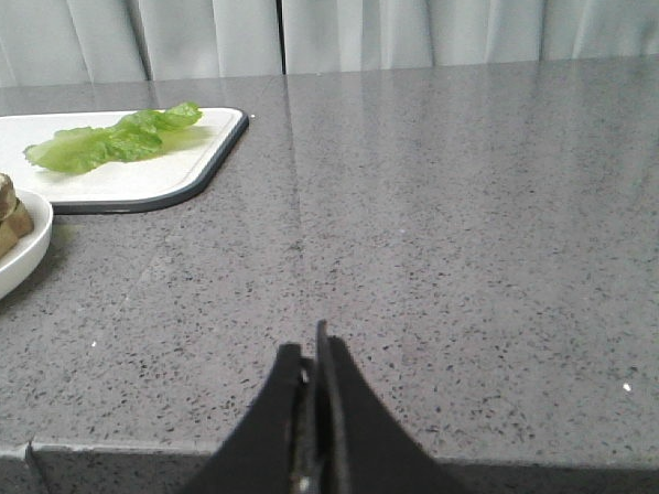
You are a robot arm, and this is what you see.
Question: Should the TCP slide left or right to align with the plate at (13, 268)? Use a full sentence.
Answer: Relative to my fingers, the plate at (13, 268) is on my left.

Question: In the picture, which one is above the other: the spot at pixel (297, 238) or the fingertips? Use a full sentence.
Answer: The spot at pixel (297, 238) appears above the fingertips in the picture.

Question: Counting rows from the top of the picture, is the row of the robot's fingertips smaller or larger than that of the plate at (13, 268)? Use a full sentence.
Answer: The row number is larger for the robot's fingertips.

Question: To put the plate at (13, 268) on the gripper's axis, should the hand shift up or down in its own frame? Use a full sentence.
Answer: In the gripper's frame, pointing straight at the plate at (13, 268) requires the gripper to move down.

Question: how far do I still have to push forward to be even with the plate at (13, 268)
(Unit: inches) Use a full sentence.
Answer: The along-axis distance from the fingertips to the plate at (13, 268) works out to 6.4 inches.

